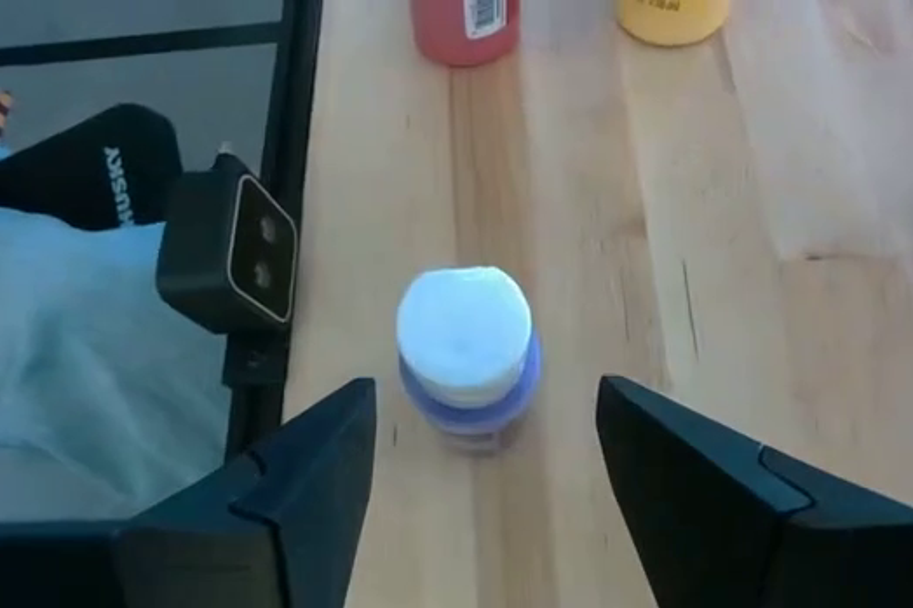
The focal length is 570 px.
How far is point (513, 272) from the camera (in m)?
0.222
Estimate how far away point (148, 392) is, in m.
0.332
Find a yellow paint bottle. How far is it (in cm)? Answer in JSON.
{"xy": [687, 28], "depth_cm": 24.1}
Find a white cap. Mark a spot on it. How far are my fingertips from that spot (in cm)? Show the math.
Where the fingertips would meet: at (503, 403), depth ≈ 10.9 cm
White cap: at (462, 316), depth ≈ 11.1 cm
Ahead = object depth − fingertip depth = 11.1 − 10.9 = 0.2 cm
Right of the fingertips ≈ -0.8 cm
Down from the fingertips ≈ -1.7 cm
Straight-line distance = √(ahead² + right² + down²) = √(0.2² + (-0.8)² + (-1.7)²) = 1.9 cm
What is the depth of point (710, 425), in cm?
8.3
